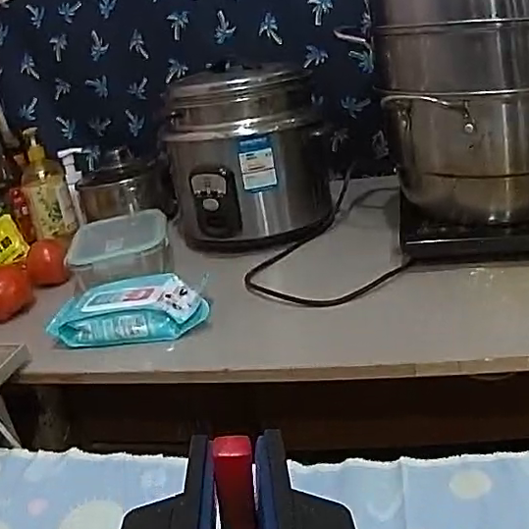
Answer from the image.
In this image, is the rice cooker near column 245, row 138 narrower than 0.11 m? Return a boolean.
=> False
